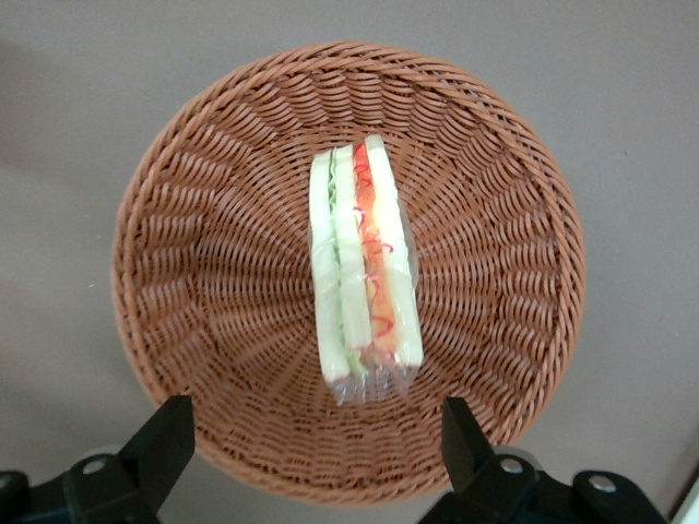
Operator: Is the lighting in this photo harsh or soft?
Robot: Soft and fairly even
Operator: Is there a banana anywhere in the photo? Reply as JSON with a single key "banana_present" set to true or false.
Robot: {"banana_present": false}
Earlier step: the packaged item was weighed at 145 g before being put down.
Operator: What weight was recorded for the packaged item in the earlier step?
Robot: 145 g
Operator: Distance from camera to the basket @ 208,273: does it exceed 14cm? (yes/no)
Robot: Yes.
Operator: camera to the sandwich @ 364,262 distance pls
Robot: 21.0cm.
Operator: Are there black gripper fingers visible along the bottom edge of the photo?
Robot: Yes, two black gripper fingers are visible at the bottom.
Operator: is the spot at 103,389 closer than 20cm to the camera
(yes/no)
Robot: No.
